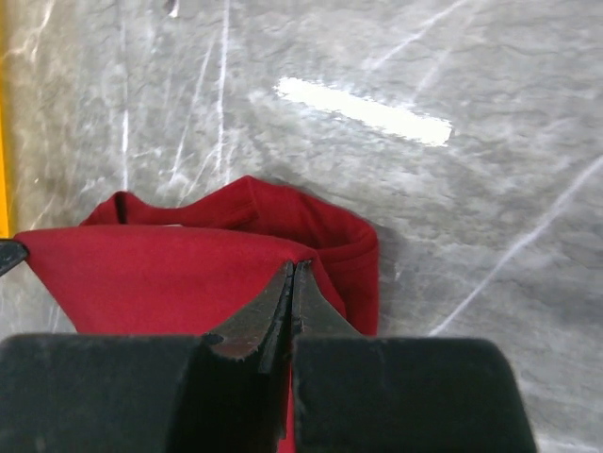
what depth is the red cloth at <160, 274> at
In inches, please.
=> 8.9 inches
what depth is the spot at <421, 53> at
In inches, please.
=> 6.4 inches
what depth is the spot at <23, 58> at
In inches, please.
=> 13.5 inches
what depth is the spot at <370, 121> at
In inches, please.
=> 7.1 inches
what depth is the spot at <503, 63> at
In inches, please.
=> 5.8 inches
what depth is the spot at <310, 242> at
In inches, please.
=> 8.0 inches
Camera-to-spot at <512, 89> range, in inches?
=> 5.8 inches
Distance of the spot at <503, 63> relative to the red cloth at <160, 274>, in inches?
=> 8.3 inches
